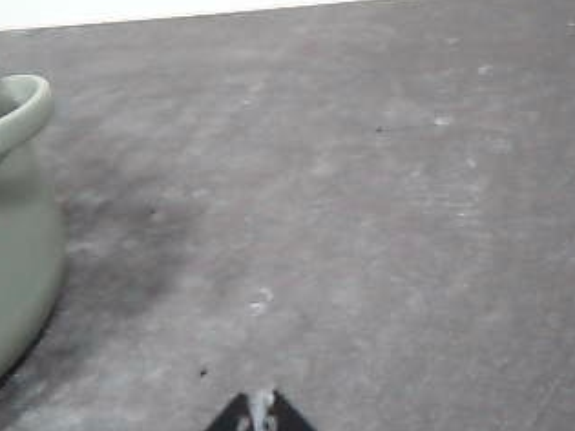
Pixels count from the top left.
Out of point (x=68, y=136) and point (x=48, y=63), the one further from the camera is point (x=48, y=63).
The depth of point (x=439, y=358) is 32.8 cm.
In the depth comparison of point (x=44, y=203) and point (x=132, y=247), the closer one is point (x=44, y=203).
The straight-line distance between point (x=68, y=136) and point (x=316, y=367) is 34.0 cm.
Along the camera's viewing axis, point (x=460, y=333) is 34.0 cm out.
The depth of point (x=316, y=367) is 33.4 cm.
